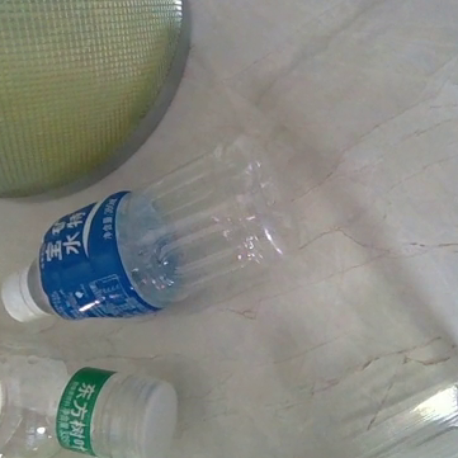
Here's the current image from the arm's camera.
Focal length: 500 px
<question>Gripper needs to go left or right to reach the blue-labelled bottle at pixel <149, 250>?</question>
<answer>left</answer>
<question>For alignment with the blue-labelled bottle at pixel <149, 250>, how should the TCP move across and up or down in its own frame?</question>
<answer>left by 3.0 centimetres, down by 6.0 centimetres</answer>
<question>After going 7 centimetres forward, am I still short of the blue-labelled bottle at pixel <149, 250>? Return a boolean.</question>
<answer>true</answer>
